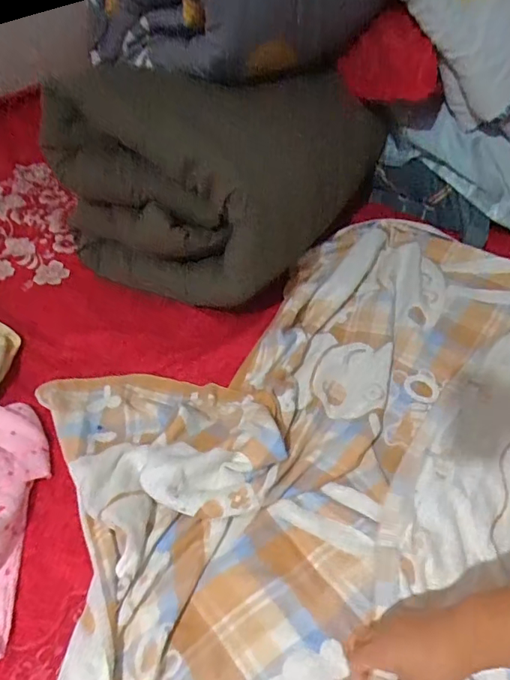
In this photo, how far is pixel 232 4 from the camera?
68.3 cm

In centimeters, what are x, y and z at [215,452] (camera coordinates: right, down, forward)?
(-4.8, 13.8, 62.2)

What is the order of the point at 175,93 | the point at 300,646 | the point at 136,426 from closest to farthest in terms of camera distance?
the point at 300,646 < the point at 136,426 < the point at 175,93

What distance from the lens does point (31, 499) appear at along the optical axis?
0.626 meters

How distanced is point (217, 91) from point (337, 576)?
0.766 meters

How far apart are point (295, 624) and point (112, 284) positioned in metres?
0.609

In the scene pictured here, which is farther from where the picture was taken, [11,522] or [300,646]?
[11,522]

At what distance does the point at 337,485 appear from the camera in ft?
2.089

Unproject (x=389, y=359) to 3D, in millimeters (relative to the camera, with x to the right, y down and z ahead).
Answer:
(203, 29, 762)

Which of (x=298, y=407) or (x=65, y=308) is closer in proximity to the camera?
(x=298, y=407)

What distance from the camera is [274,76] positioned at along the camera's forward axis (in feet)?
2.575

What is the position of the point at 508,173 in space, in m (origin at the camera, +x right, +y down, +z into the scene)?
(0.416, -0.273, 0.830)

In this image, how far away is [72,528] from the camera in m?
0.607

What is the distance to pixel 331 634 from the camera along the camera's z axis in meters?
0.542

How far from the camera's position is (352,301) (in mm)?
852

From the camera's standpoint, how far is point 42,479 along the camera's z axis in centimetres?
64.3

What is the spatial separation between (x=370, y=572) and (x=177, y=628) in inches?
8.67

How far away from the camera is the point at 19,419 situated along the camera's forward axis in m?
0.682

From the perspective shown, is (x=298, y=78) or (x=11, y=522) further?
(x=298, y=78)

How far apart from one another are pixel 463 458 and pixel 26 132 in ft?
3.811

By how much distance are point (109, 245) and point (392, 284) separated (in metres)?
0.492

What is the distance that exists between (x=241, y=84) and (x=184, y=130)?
148 millimetres

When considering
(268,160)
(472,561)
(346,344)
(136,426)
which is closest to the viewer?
(472,561)
